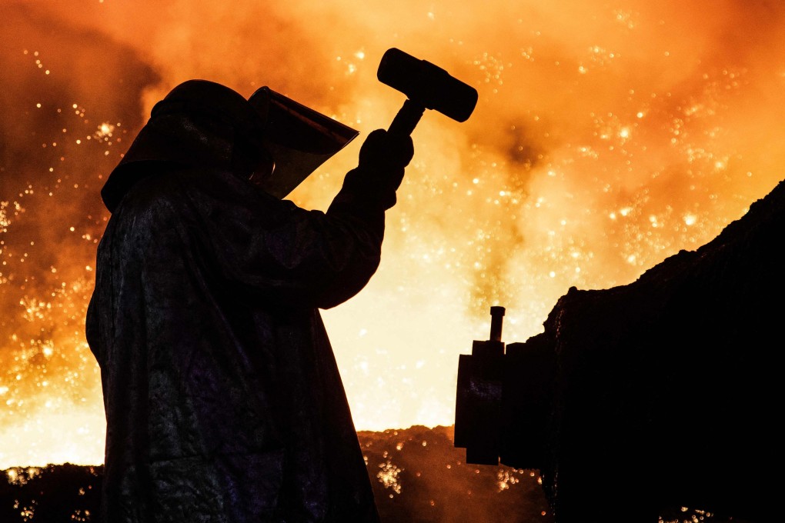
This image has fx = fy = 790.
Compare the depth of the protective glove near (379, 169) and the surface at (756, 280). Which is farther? The protective glove near (379, 169) is the farther one.
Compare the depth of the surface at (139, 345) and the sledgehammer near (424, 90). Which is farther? The sledgehammer near (424, 90) is the farther one.
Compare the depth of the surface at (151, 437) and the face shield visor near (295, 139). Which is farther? The face shield visor near (295, 139) is the farther one.
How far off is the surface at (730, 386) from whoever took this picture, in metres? Roughly 1.016m.
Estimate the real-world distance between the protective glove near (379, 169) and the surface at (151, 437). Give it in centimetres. The distance is about 58.2cm.
